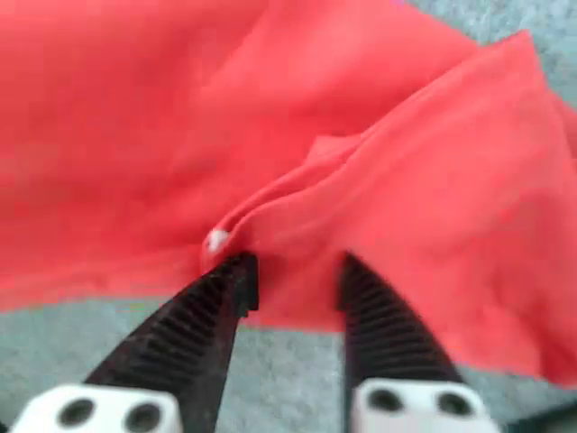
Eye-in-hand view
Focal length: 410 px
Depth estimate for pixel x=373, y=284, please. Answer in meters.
Around 0.117 meters.
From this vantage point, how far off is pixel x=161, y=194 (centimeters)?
Around 15.7 centimeters.
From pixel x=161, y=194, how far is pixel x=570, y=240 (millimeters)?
Around 146 millimeters.
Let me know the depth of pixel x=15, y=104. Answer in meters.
Around 0.149 meters.
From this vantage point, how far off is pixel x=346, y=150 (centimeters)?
Around 14.0 centimeters.
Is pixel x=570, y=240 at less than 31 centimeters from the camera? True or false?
True.
